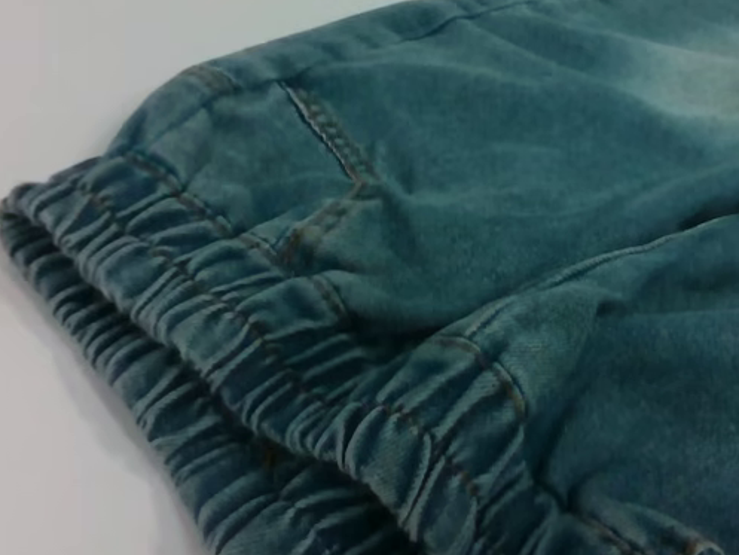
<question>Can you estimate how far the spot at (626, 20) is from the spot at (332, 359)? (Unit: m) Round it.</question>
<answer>0.29 metres.</answer>
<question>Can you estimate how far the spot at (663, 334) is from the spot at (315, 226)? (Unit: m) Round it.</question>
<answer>0.11 metres.</answer>
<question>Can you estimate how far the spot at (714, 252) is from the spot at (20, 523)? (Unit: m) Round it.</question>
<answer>0.23 metres.</answer>
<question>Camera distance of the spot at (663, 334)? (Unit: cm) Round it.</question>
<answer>27 centimetres.</answer>
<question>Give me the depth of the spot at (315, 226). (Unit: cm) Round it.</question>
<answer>28 centimetres.</answer>
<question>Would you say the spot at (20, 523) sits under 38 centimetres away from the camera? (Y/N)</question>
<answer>Y.</answer>
